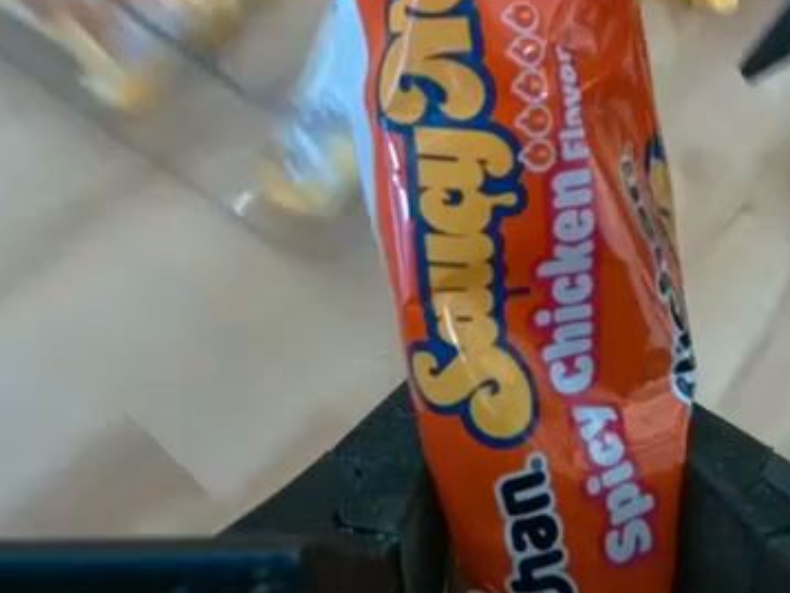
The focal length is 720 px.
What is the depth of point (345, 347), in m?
0.27
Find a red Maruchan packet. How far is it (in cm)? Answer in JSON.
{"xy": [499, 104], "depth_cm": 6.8}
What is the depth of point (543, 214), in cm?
6.8
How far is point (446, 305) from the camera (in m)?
0.07
